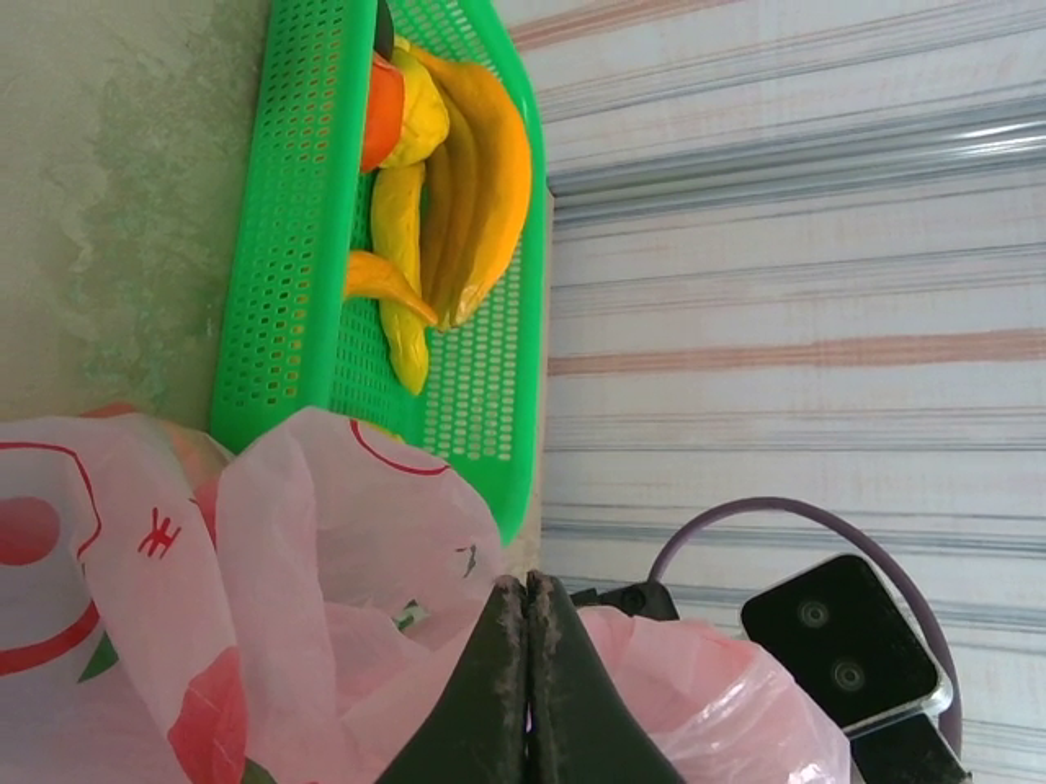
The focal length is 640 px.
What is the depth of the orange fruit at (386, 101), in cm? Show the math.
True size ≈ 5.3 cm
Edges: (380, 160), (390, 64)
Size in pixels = √((390 − 380)² + (160 − 64)²) = 97 px
Distance from the camera = focal length × true size / size in pixels = 640 × 5.3 / 97 = 35.0 cm
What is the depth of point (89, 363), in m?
0.270
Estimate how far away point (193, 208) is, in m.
0.323
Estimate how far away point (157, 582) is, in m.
0.147
